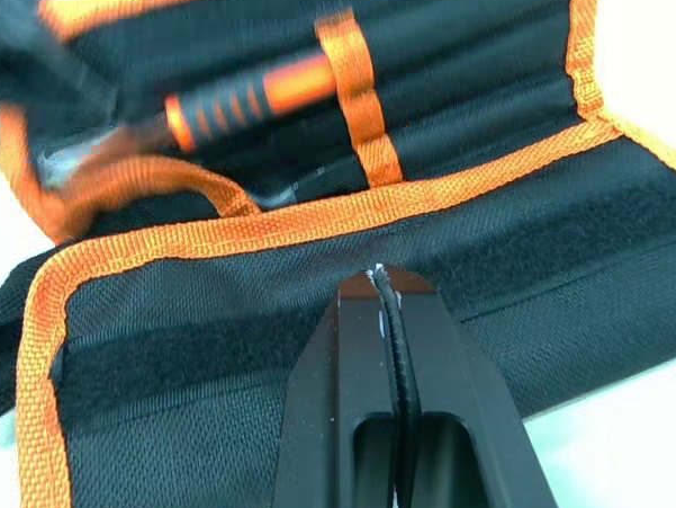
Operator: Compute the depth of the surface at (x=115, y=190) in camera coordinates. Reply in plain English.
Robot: Seen from the camera, the surface at (x=115, y=190) lies at a depth of 5 in.
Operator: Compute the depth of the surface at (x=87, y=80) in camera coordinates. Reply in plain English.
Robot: Seen from the camera, the surface at (x=87, y=80) lies at a depth of 4 in.
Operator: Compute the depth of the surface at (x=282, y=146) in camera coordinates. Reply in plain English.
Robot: Seen from the camera, the surface at (x=282, y=146) lies at a depth of 5 in.
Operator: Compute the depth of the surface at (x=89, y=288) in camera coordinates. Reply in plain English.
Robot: Seen from the camera, the surface at (x=89, y=288) lies at a depth of 4 in.
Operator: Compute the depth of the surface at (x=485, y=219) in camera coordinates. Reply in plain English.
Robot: Seen from the camera, the surface at (x=485, y=219) lies at a depth of 5 in.
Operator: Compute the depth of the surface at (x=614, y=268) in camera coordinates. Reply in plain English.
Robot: Seen from the camera, the surface at (x=614, y=268) lies at a depth of 4 in.
